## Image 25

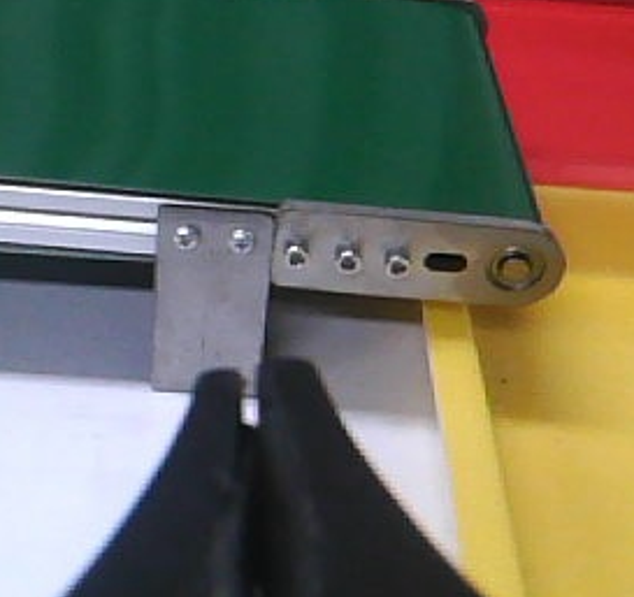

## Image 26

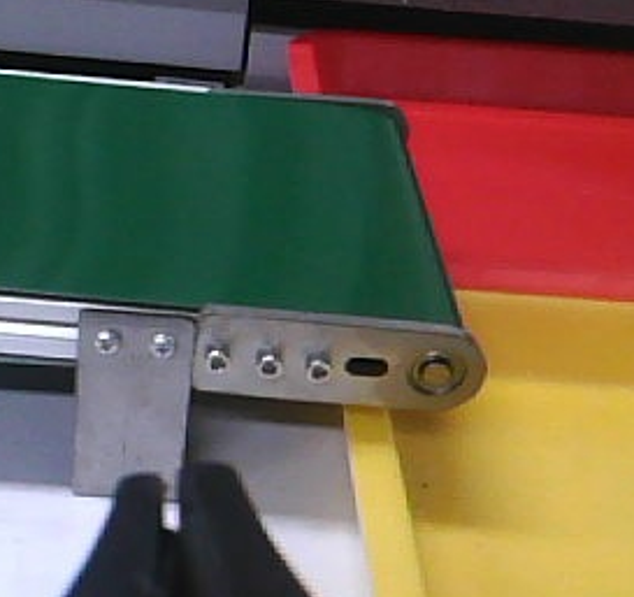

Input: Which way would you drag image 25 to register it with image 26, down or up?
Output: down
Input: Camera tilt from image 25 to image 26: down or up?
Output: up
